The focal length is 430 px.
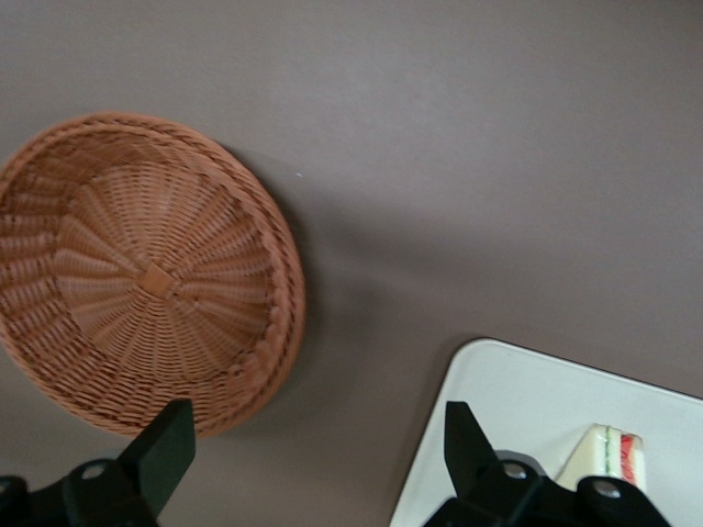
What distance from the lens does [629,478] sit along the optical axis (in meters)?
0.394

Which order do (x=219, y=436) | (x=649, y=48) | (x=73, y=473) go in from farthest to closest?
1. (x=219, y=436)
2. (x=649, y=48)
3. (x=73, y=473)

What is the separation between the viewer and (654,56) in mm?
335

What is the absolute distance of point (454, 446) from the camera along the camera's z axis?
0.132 metres

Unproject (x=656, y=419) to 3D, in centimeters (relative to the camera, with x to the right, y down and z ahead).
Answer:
(29.0, 14.5, 40.7)

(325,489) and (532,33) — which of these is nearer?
(532,33)

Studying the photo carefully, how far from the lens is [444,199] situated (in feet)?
1.232

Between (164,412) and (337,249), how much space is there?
0.271m

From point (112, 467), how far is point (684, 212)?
0.438m

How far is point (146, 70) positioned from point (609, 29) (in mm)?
384

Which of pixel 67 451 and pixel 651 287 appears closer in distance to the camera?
pixel 651 287

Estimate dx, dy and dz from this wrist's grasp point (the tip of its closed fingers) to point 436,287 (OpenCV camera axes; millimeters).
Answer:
(88, -36, 232)

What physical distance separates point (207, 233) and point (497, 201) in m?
0.260

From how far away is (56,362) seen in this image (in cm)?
40.6

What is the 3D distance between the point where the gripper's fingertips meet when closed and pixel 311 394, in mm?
282

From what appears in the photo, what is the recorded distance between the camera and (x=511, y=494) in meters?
0.095

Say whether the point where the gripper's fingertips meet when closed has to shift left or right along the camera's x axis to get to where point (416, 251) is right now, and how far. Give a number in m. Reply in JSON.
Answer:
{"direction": "right", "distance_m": 0.069}

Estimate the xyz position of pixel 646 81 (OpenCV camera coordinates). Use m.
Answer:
(0.234, -0.150, 0.340)

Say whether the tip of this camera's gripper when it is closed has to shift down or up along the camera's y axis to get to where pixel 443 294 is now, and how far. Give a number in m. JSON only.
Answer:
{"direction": "up", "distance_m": 0.029}

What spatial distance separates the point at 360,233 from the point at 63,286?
0.297m

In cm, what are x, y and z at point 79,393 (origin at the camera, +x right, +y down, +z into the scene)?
(-26.3, 11.9, 40.5)

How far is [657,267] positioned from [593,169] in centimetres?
10.6

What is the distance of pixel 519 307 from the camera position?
0.394 meters

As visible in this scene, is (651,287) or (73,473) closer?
(73,473)

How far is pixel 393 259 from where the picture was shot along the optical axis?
392 millimetres

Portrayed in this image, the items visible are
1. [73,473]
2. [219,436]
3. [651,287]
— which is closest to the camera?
[73,473]

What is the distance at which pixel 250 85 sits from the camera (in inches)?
14.40
